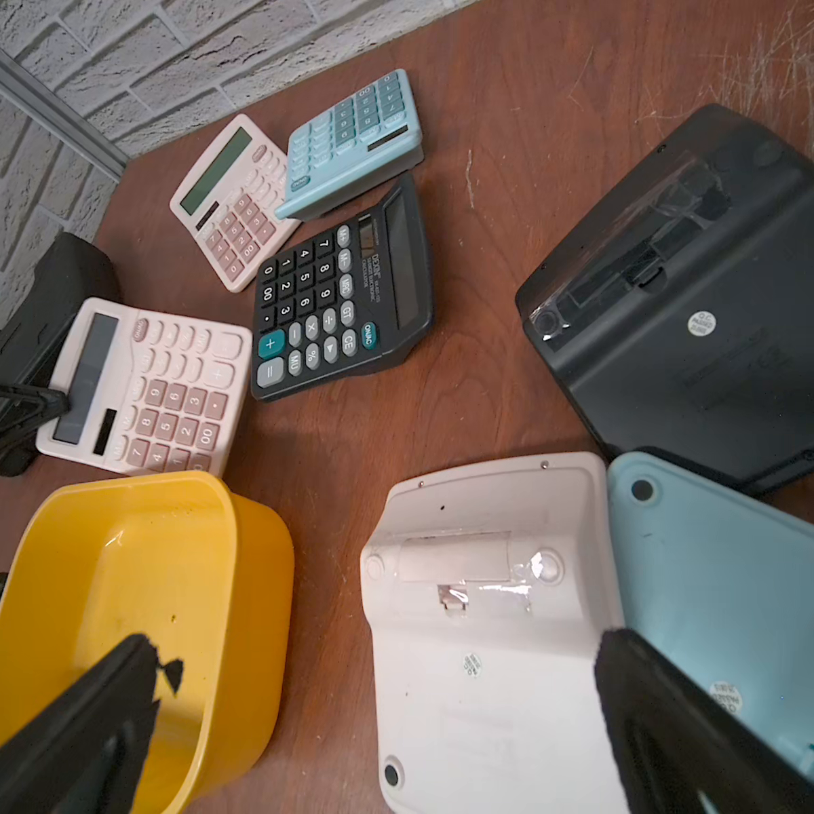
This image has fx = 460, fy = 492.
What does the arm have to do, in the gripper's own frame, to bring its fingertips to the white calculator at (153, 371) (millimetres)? left 175 millimetres, down 49 millimetres and forward 254 millimetres
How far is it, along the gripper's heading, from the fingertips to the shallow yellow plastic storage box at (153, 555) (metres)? roughly 0.204 metres
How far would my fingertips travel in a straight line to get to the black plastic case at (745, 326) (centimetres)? roughly 17.2 centimetres
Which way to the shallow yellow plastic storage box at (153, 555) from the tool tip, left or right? left
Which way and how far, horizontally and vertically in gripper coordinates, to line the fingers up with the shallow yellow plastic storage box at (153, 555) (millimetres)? left 180 millimetres and down 173 millimetres
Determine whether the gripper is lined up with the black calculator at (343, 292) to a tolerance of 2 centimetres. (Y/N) N
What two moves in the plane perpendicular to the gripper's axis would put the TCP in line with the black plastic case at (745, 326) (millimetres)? right 135 millimetres and up 35 millimetres
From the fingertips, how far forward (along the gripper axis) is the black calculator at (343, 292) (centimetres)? roughly 24.7 centimetres
